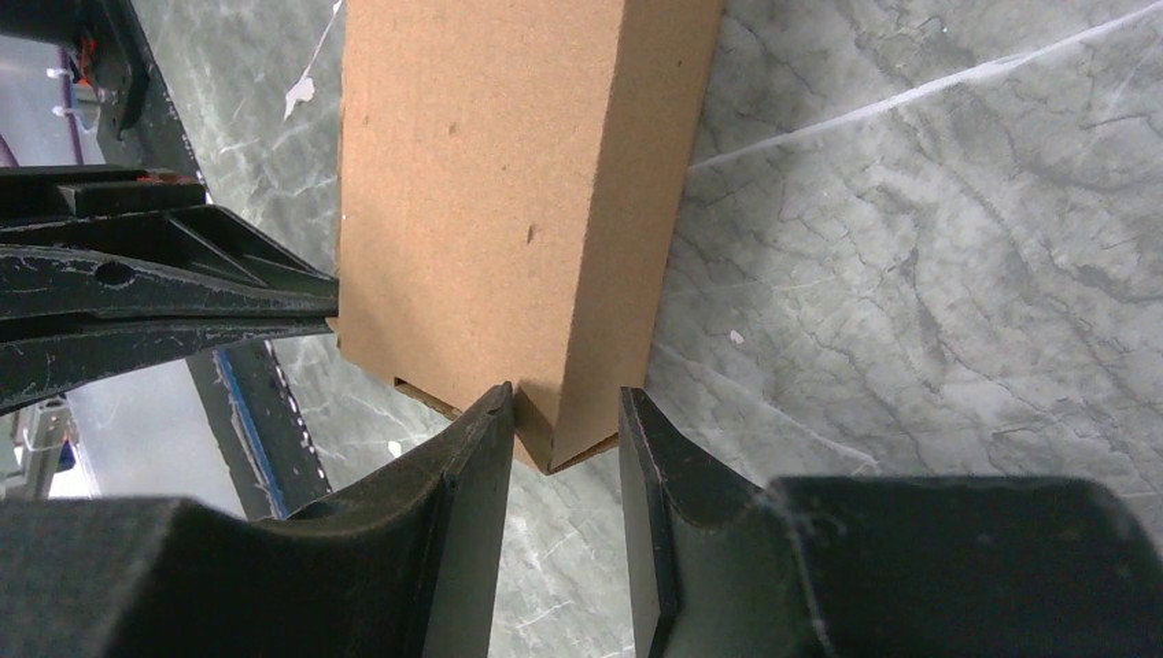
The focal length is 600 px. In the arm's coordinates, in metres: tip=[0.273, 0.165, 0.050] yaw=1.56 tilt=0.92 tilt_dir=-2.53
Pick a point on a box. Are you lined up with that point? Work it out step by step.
Box: at (523, 102)
Going straight down, the gripper lands at: (569, 400)
Gap right in the image ≈ -0.005 m
Gap up in the image ≈ 0.071 m
Image right, in the arm's axes = (cos(yaw), sin(yaw)) = (cos(1.56), sin(1.56)) = (0.011, 1.000)
Image up, in the arm's axes = (-sin(yaw), cos(yaw)) = (-1.000, 0.011)
Move = gap right × image right + gap up × image up = -0.005 × (0.011, 1.000) + 0.071 × (-1.000, 0.011) = (-0.071, -0.004) m
Target = tip + move = (0.273, 0.165) + (-0.071, -0.004) = (0.202, 0.161) m
Length of the move = √((-0.071)² + (-0.004)²) = 0.071 m
Lined up (within 0.02 m)? 0.071 ≥ 0.02, so no
